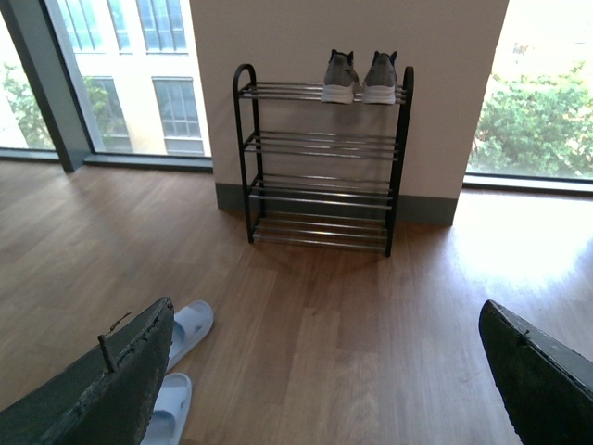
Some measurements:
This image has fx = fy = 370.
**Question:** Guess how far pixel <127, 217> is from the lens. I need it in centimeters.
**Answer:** 131.8 centimeters.

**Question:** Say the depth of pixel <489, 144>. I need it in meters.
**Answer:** 1.519 meters.

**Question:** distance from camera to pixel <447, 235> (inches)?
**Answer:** 48.2 inches.

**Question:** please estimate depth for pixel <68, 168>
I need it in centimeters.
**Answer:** 171.5 centimeters.

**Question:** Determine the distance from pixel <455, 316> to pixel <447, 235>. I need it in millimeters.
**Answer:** 373 millimeters.

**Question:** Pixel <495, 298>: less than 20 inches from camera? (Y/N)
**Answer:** N.

